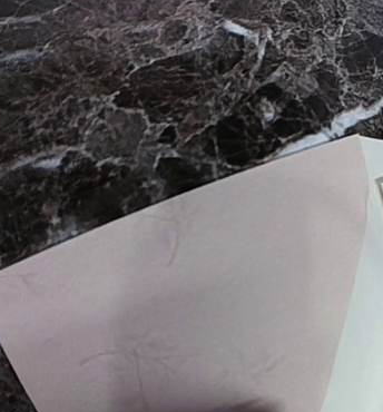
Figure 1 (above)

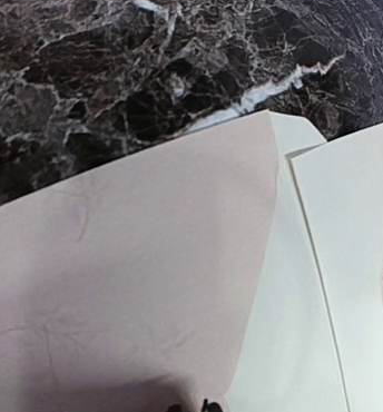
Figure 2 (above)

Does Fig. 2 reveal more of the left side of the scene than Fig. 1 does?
no
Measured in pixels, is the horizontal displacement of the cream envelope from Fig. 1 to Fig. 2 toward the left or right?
left
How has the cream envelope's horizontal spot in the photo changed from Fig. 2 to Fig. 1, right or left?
right
